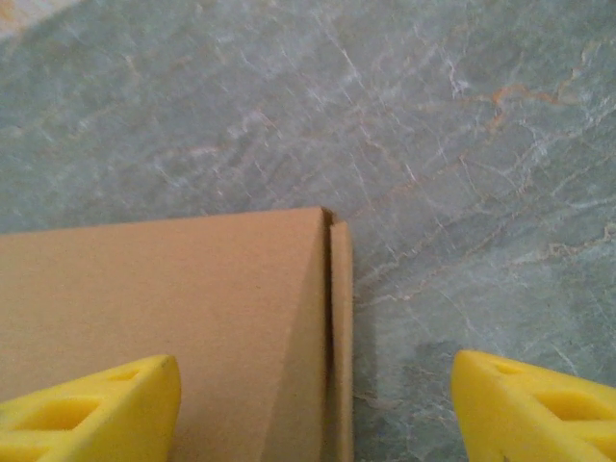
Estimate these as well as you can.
Relative to the hand, does the cardboard seen at (234, 294) fall on the left or right?
Answer: To grasp the cardboard seen at (234, 294), the jaws have to slide left.
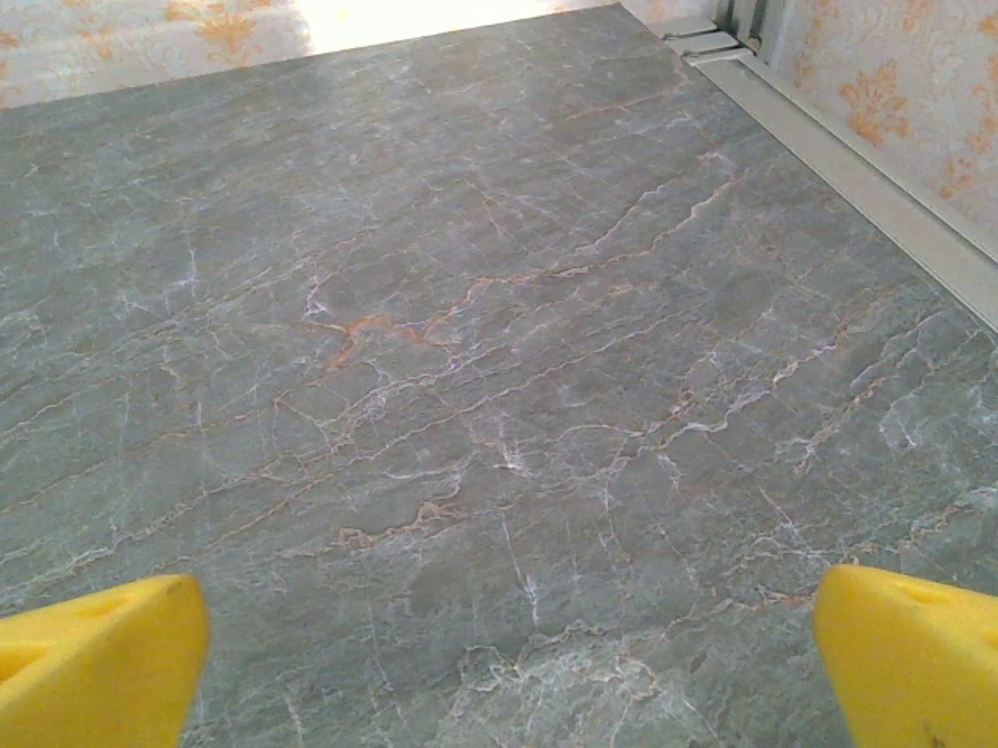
Relative to the hand, does the wallpaper seen at (902, 69) fall on the left or right?
Answer: To grasp the wallpaper seen at (902, 69), the jaws have to slide right.
